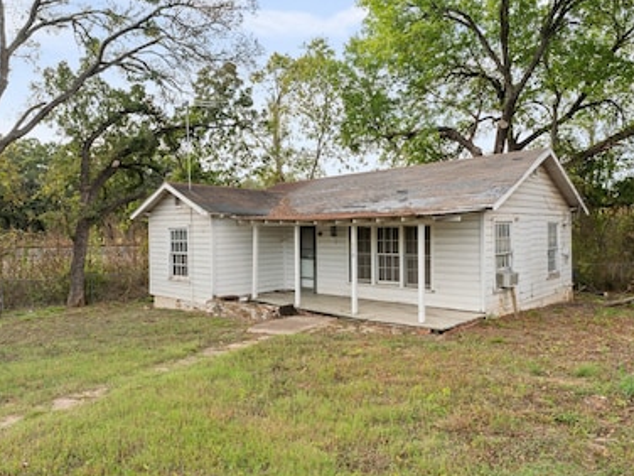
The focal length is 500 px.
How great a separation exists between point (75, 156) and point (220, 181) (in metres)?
4.76

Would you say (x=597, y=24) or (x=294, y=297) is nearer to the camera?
(x=294, y=297)

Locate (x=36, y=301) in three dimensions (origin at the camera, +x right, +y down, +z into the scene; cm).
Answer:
(-832, 188, 1526)

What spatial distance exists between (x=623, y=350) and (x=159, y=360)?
23.3 feet

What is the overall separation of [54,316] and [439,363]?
33.5 ft

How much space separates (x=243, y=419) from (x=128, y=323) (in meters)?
7.40

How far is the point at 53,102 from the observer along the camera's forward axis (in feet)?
47.1

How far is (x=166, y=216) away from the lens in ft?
45.6

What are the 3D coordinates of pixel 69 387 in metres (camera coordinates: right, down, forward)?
(-3.01, 1.83, 6.27)

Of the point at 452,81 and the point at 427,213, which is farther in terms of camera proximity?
the point at 452,81

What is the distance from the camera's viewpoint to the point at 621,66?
16081 millimetres

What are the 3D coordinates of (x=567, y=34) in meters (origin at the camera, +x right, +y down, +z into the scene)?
(8.76, -7.10, 17.11)

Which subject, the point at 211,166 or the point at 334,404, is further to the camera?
the point at 211,166

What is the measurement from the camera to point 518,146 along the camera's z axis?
60.8 feet

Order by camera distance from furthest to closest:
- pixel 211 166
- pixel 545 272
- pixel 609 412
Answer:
pixel 211 166, pixel 545 272, pixel 609 412

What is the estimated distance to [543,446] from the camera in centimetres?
416

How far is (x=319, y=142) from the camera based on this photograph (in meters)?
23.1

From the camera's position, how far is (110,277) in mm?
16240

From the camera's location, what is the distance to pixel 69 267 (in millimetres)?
15797

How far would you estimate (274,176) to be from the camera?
77.1ft

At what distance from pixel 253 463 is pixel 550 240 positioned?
1080 centimetres

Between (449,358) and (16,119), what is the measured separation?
1404 centimetres

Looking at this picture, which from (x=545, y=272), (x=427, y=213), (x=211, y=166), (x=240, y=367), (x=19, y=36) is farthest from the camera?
(x=211, y=166)
